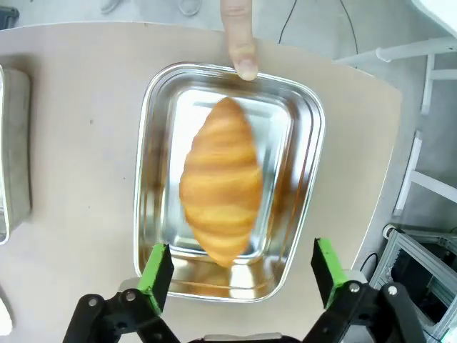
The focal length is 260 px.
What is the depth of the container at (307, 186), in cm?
18.8
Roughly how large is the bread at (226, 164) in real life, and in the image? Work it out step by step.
Real size: about 11.9 cm
Edge pixels: (205, 251), (241, 108)
Apparent size = sqrt((241 - 205)^2 + (251 - 108)^2) = 147 px
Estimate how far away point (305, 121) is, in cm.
18.8
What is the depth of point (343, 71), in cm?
21.3
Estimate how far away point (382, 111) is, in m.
0.226
